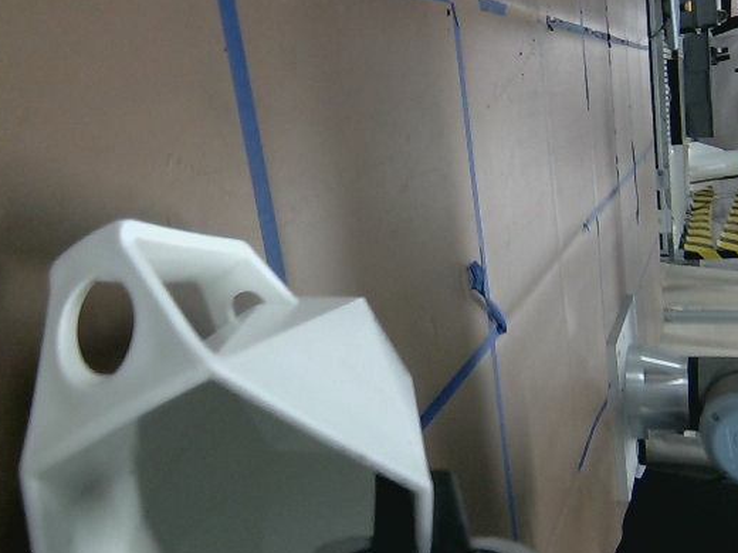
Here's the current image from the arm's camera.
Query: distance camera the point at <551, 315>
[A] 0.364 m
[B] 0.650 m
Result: [B] 0.650 m
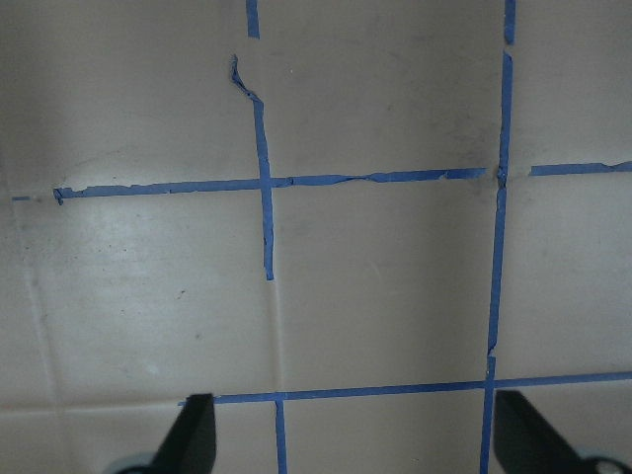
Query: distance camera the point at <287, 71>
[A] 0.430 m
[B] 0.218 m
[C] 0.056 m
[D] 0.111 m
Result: [A] 0.430 m
